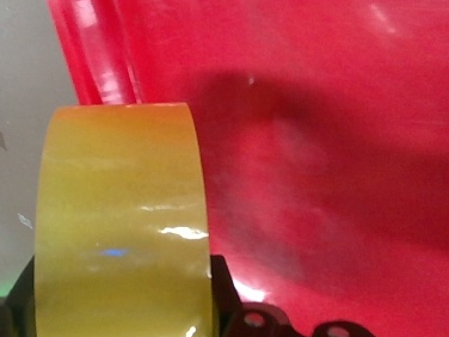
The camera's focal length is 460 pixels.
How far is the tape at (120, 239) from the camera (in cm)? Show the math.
Real size ≈ 4.7 cm
Edge pixels: (35, 249), (208, 249)
Size in the image = 208 − 35 = 173 px
Distance = focal length × real size ÷ size in the image = 460 × 4.7 ÷ 173 = 12.5 cm
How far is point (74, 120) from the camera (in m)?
0.15
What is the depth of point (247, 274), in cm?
26.8
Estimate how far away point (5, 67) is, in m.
0.42
